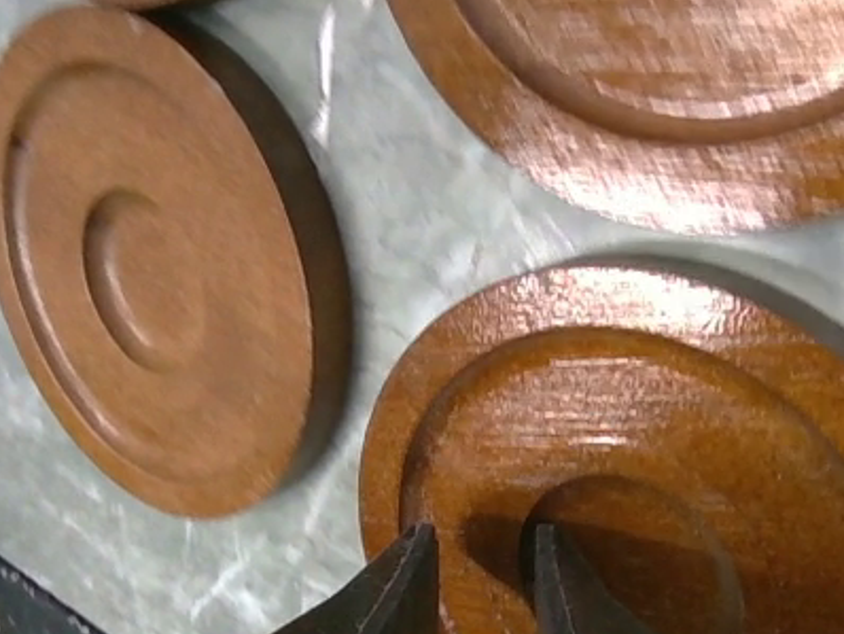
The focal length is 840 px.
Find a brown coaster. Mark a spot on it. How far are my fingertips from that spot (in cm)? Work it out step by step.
Where the fingertips would meet: pixel (486, 545), depth ≈ 14.9 cm
Brown coaster: pixel (164, 242), depth ≈ 17.8 cm
Forward = object depth - fingertip depth = 17.8 - 14.9 = 2.9 cm
Right of the fingertips ≈ -7.0 cm
Down from the fingertips ≈ -6.1 cm
Total distance = √(forward² + right² + down²) = √(2.9² + (-7.0)² + (-6.1)²) = 9.7 cm
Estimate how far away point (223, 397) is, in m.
0.180
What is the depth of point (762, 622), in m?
0.132
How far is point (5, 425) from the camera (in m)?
0.253
